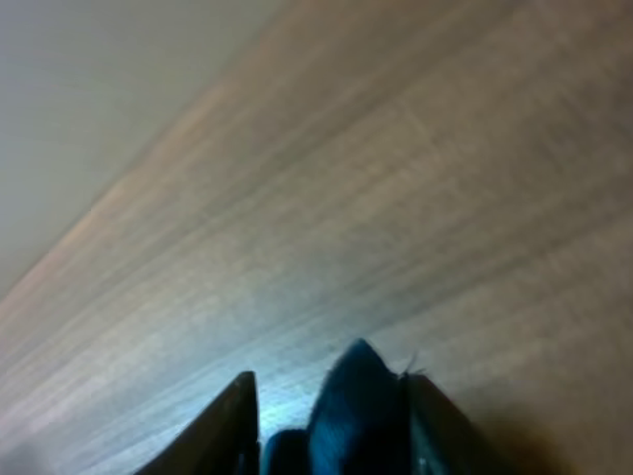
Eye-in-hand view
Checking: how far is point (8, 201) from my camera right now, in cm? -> 38.6 cm
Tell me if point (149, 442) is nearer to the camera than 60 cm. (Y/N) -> Y
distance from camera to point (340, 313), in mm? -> 224 mm
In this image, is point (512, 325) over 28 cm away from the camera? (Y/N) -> N
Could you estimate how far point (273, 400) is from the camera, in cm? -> 23.8 cm
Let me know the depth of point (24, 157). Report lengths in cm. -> 35.3 cm
